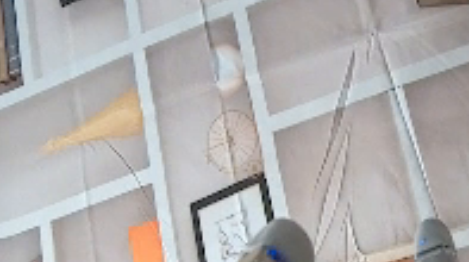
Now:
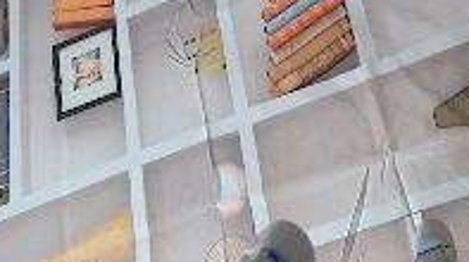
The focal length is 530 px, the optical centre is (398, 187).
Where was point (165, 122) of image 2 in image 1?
[163, 6]
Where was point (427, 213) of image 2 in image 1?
[409, 87]
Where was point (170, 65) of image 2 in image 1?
out of view
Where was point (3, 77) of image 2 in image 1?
out of view
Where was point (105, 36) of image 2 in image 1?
out of view
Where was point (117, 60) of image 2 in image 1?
out of view
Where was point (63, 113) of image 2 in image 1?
out of view
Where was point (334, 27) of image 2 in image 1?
out of view
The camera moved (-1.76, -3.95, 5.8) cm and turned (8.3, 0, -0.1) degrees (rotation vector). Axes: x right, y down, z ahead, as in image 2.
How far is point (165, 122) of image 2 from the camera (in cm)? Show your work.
Match in image 1: (163, 6)
Lens distortion: small, but non-square pixels can throw off triangulation
Depth by eye ≈ 62.5 cm
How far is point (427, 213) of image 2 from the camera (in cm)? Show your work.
Match in image 1: (409, 87)
Lens distortion: small, but non-square pixels can throw off triangulation
Depth by eye ≈ 52.2 cm
